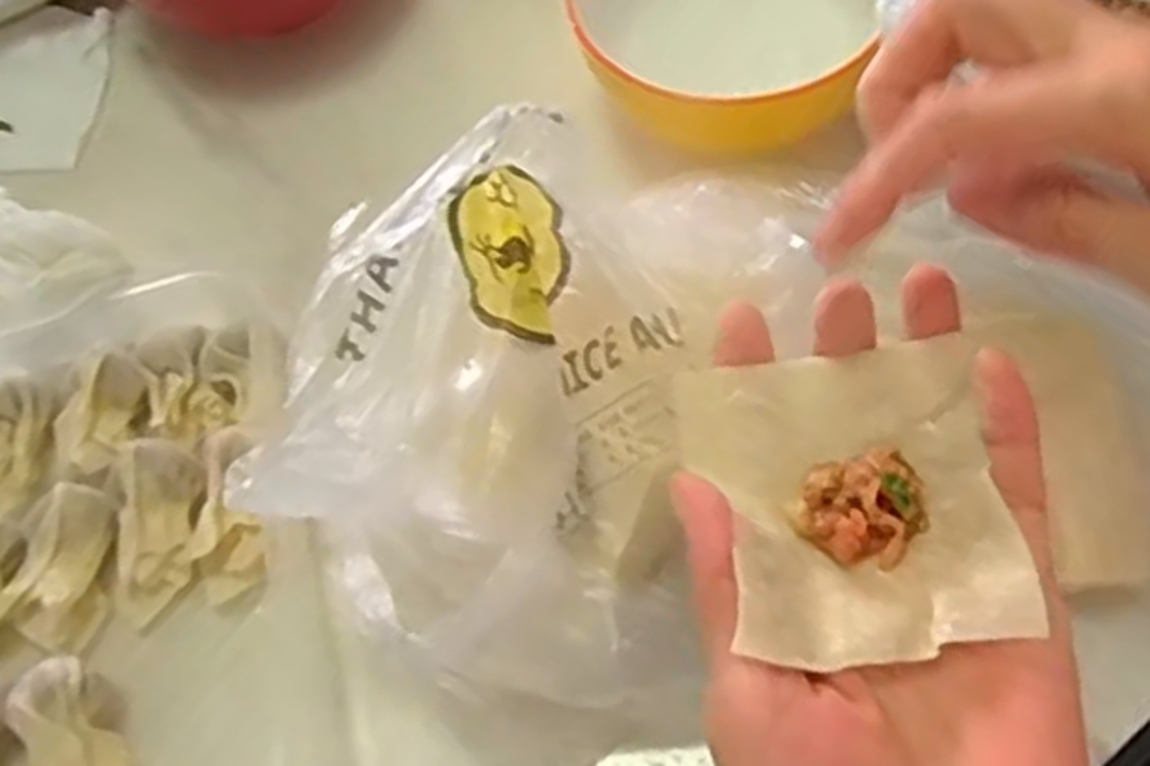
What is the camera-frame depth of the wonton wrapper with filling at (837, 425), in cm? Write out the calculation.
Edges: (732, 650), (1043, 589)
Actual size across the line of sight ≈ 7.6 cm
Size in pixels = √((1043 − 732)² + (650 − 589)²) = 317 px
Focal length ≈ 1160 px
Depth = focal length × actual size ÷ size in pixels = 1160 × 7.6 ÷ 317 = 27.8 cm
